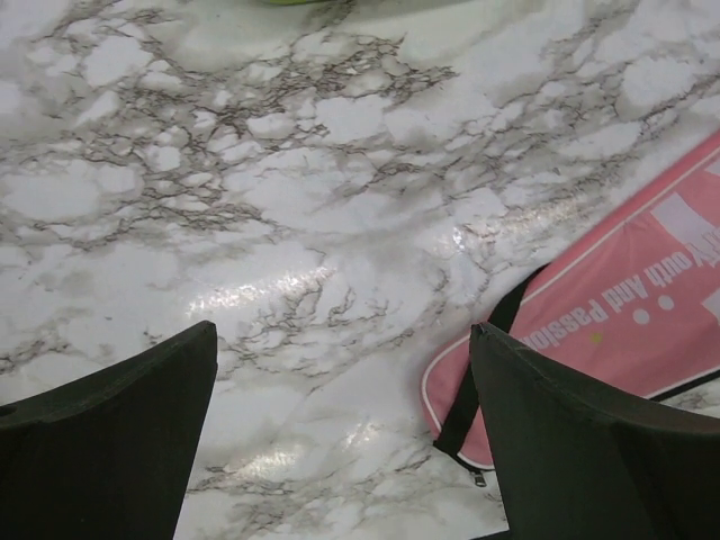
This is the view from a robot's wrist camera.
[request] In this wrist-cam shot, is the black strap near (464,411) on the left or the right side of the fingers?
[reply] Right.
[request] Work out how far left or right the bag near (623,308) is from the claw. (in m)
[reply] Right by 0.202 m.
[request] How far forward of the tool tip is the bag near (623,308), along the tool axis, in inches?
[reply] Around 4.3 in.
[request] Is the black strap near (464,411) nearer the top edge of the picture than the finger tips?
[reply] No.
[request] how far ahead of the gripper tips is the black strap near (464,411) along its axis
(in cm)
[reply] Around 4.9 cm.
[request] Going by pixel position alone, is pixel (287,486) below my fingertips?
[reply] Yes.
